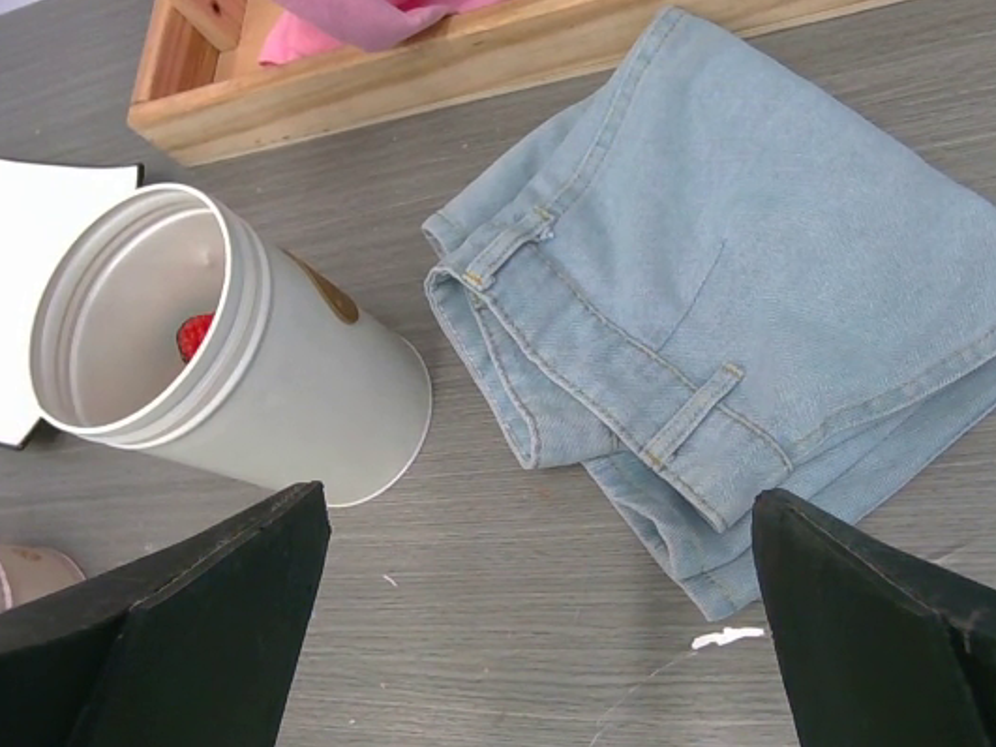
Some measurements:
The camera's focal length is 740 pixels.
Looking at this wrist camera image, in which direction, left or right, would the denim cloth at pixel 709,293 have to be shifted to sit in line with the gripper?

Left

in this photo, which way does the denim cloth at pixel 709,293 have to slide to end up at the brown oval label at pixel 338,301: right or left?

Left

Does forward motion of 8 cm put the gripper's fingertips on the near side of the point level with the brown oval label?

Yep

